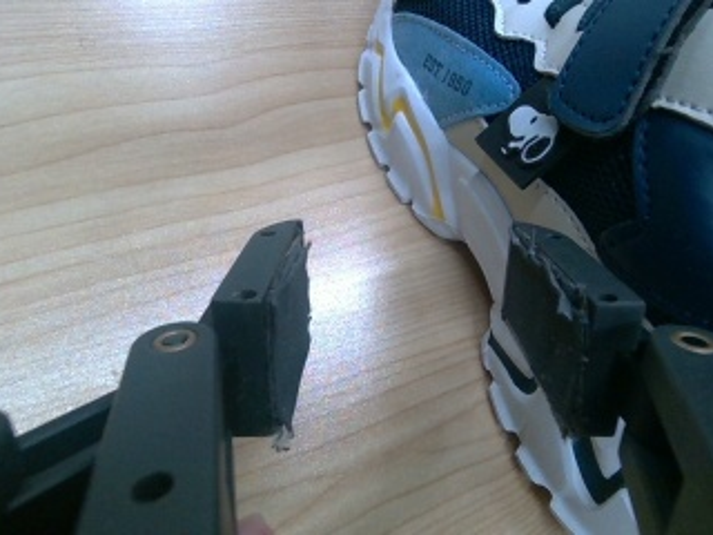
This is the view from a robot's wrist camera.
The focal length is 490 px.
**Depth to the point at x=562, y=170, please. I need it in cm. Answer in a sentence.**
The point at x=562, y=170 lies at roughly 10.7 cm from the camera.

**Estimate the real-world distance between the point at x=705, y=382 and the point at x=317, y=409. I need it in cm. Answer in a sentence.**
From the point at x=705, y=382 to the point at x=317, y=409 it is 8.6 cm.

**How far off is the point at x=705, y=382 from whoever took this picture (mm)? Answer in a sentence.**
Seen from the camera, the point at x=705, y=382 lies at a depth of 58 mm.

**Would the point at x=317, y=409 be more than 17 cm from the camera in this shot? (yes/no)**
No

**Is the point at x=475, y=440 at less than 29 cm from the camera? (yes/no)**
Yes

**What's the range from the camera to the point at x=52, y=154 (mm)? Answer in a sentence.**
The point at x=52, y=154 has a depth from the camera of 133 mm.

